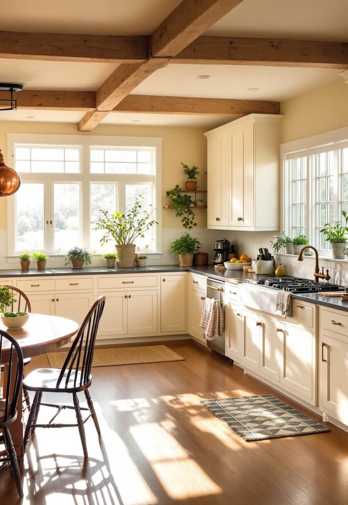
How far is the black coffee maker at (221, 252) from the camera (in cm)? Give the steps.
Edges: (222, 239), (221, 264)
True size: about 31.3 cm
Size in pixels = sqrt((222 - 221)^2 + (264 - 239)^2) = 25 px
Focal length: about 540 px
Depth = focal length * true size / size in pixels = 540 * 31.3 / 25 = 676.1 cm
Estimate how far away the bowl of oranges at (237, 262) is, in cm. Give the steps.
Edges: (225, 267), (250, 259)
True size: about 31.0 cm
Size in pixels = sqrt((250 - 225)^2 + (267 - 259)^2) = 26 px
Depth = focal length * true size / size in pixels = 540 * 31.0 / 26 = 643.8 cm
